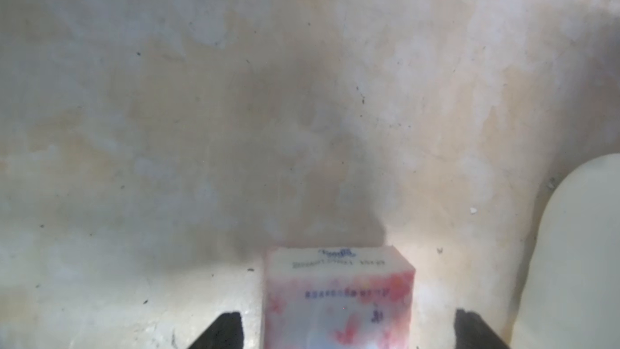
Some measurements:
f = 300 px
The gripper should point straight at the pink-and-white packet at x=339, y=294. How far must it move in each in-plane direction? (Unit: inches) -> 0.2 inches left, then 0.4 inches up.
